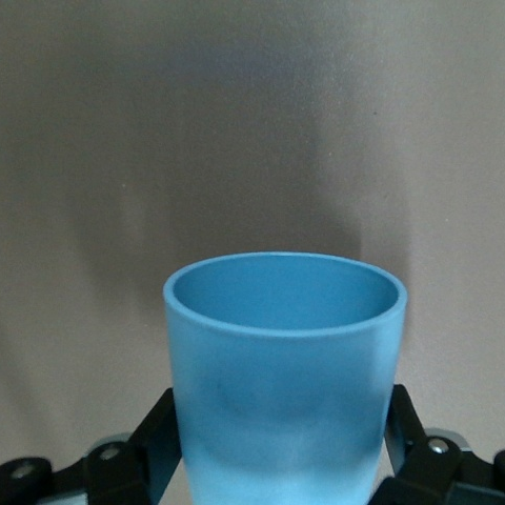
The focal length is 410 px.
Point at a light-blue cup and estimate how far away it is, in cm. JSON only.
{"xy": [285, 339], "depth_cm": 10.1}
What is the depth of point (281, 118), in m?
0.173
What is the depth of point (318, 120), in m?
0.173
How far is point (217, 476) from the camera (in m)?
0.119
